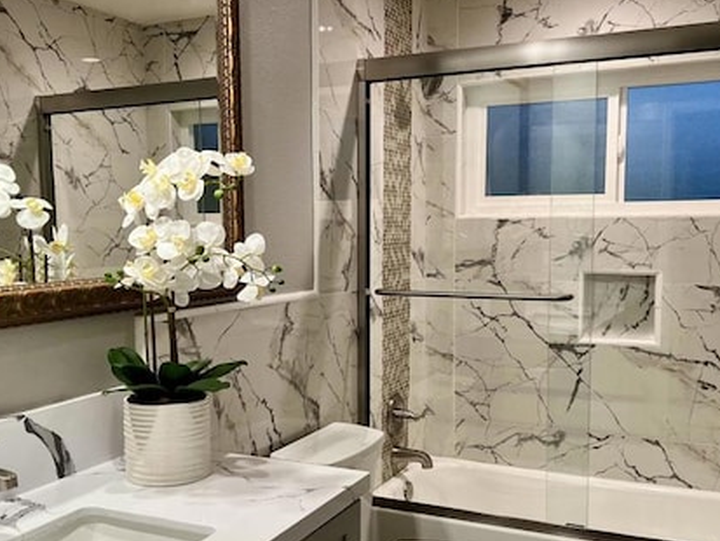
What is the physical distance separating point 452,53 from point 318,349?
115cm

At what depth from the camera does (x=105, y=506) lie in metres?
1.49

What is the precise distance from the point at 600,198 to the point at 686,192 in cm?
33

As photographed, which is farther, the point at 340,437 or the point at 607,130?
the point at 607,130

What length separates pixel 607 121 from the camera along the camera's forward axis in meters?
3.21

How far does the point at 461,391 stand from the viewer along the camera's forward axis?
329cm

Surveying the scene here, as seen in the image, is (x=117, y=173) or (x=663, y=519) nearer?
(x=117, y=173)

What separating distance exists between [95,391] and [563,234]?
1.88 m

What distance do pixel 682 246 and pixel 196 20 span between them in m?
2.11

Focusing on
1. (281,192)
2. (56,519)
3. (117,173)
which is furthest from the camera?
(281,192)

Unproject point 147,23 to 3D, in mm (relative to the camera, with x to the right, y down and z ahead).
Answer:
(-509, -589, 1921)

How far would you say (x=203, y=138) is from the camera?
2.11 meters

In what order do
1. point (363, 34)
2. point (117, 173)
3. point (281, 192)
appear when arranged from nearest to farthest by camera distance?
point (117, 173), point (281, 192), point (363, 34)

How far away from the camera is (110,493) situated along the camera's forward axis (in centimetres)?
156

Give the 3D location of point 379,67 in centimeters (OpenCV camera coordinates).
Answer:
(7, -74, 296)

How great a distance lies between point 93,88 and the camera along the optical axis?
5.77 ft

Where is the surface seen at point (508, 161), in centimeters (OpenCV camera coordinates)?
(56, -41, 307)

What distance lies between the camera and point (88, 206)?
5.71ft

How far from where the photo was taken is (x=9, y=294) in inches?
60.3

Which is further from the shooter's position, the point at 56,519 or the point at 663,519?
the point at 663,519

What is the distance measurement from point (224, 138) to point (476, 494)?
1.81 meters

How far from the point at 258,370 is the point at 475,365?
1191mm

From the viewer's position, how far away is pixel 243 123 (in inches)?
88.5
